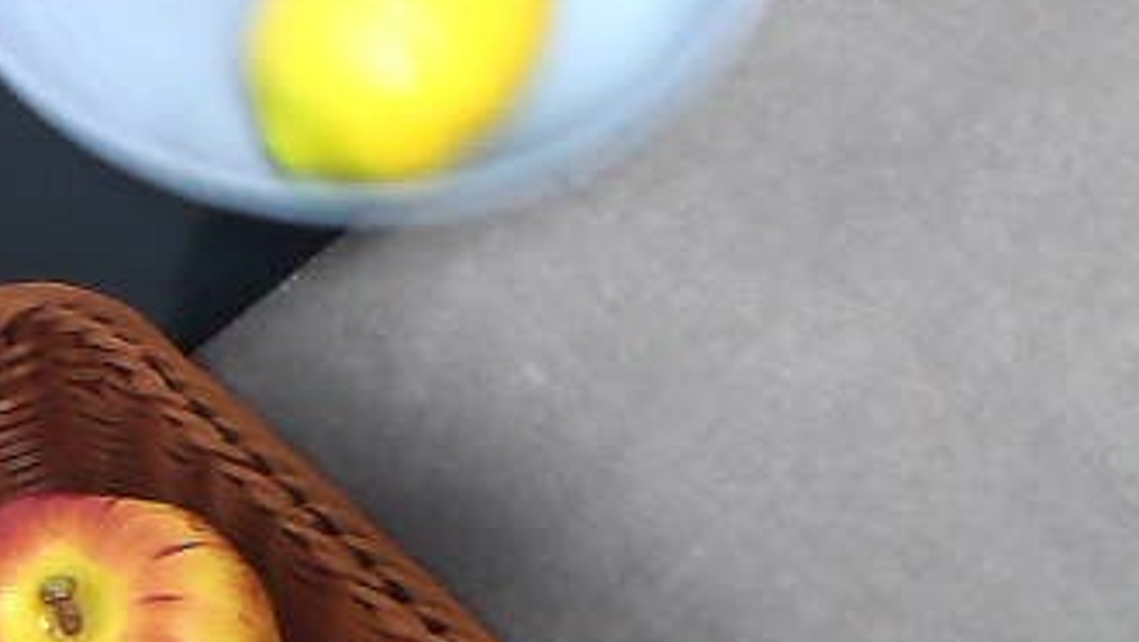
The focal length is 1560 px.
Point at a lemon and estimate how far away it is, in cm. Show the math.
Pixel: (402, 22)
Opposite edges: (253, 22), (550, 22)
Apparent size = 550 - 253 = 297 px
Real size: about 7.6 cm
Depth = focal length * real size / apparent size = 1560 * 7.6 / 297 = 39.9 cm
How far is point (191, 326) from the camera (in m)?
0.434
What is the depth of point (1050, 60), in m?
0.497
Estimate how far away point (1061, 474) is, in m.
0.440
